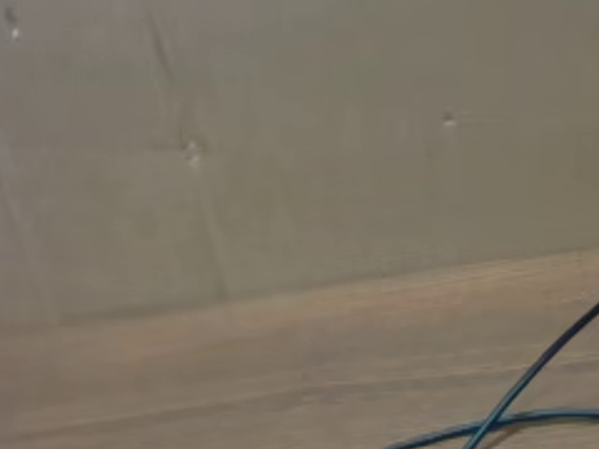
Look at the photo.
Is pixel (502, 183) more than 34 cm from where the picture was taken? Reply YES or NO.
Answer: YES.
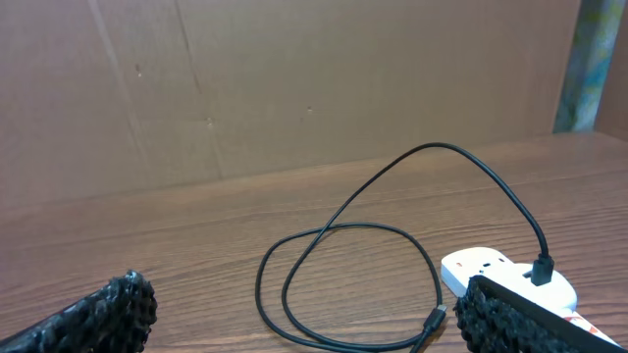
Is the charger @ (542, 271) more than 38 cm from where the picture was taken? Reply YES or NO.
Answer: NO.
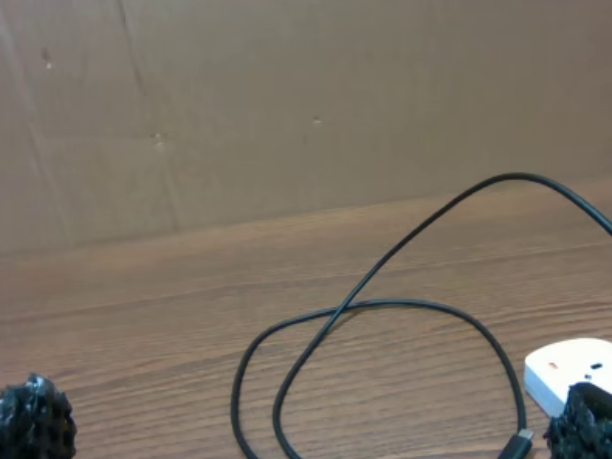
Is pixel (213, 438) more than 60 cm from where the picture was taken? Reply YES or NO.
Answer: NO.
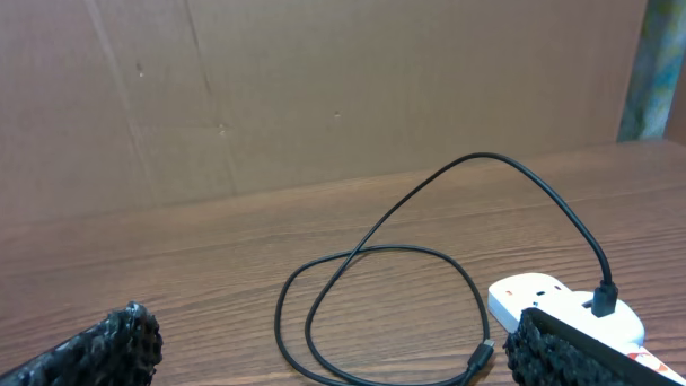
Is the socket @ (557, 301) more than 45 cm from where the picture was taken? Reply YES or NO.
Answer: NO.
